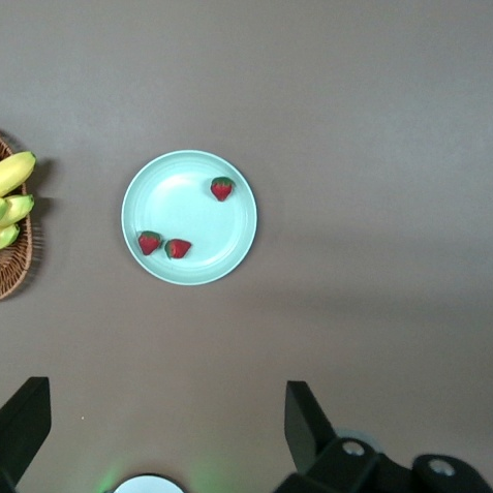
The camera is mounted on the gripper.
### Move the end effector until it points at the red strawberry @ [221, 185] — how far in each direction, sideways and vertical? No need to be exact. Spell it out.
right two inches / up five inches

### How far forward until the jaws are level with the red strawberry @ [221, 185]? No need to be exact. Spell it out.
sixteen inches

